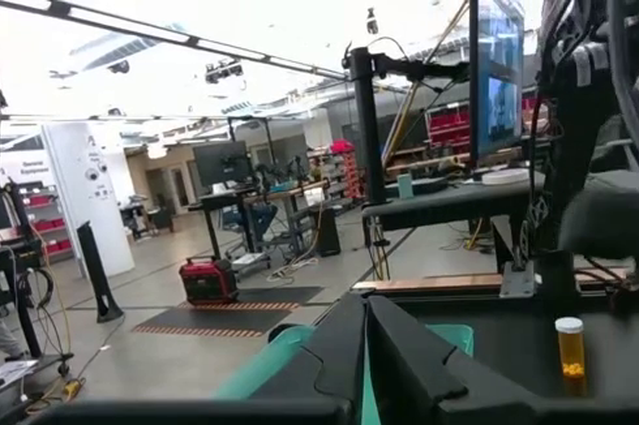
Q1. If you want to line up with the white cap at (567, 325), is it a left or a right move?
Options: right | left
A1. right

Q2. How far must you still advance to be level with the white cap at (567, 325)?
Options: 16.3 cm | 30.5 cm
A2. 30.5 cm

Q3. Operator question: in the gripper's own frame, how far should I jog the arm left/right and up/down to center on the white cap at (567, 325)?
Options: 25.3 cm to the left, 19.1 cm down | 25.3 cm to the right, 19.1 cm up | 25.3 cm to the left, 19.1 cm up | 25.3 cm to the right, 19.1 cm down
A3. 25.3 cm to the right, 19.1 cm down

